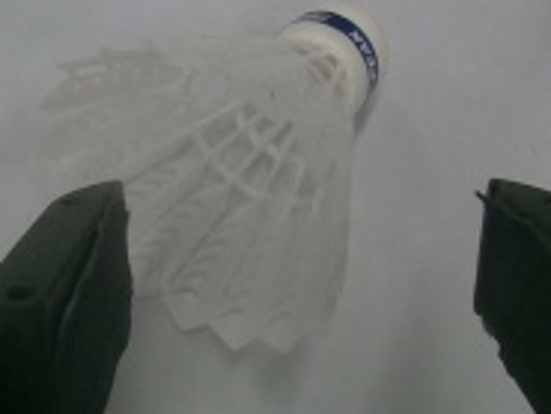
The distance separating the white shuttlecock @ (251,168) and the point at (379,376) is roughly 5.6 cm.
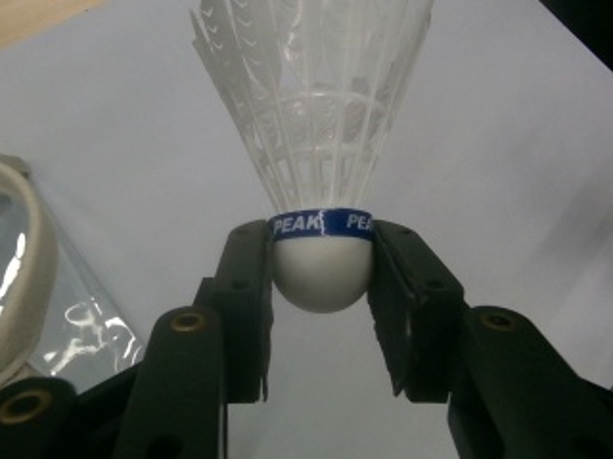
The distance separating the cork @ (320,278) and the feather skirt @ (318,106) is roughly 3.8 cm.
